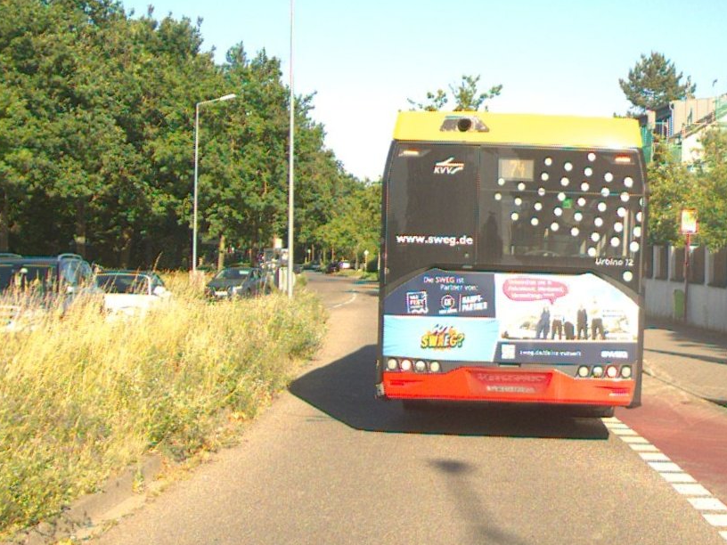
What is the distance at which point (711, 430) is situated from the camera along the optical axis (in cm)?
1538

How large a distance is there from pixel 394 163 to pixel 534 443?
291 centimetres

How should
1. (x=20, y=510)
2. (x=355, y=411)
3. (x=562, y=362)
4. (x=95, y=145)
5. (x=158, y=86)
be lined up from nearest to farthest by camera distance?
1. (x=20, y=510)
2. (x=562, y=362)
3. (x=355, y=411)
4. (x=95, y=145)
5. (x=158, y=86)

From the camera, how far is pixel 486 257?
13.2 metres

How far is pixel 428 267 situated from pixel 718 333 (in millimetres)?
22798

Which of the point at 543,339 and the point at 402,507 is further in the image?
the point at 543,339

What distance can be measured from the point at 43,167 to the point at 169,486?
53.8m

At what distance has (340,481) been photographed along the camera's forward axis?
11.1 m

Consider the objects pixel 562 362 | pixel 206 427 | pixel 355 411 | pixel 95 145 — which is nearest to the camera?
pixel 206 427

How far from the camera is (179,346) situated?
1508cm

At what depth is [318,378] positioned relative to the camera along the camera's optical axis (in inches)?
816

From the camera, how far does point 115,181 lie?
75676mm

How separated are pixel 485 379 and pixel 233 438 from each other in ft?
7.74

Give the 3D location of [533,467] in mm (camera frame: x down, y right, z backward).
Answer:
(1573, 1434, -12101)

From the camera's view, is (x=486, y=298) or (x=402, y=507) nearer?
(x=402, y=507)

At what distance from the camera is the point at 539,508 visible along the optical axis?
32.0ft

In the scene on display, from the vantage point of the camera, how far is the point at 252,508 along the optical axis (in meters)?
9.79

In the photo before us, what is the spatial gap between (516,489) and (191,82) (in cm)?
6200

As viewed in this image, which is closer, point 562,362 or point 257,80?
point 562,362

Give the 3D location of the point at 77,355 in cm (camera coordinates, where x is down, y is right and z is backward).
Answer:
(66, -236, -1232)

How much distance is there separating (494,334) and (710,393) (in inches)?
331

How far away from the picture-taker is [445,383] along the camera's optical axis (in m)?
13.3

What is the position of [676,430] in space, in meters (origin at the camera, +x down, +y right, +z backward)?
(1.63, 3.37, -15.24)
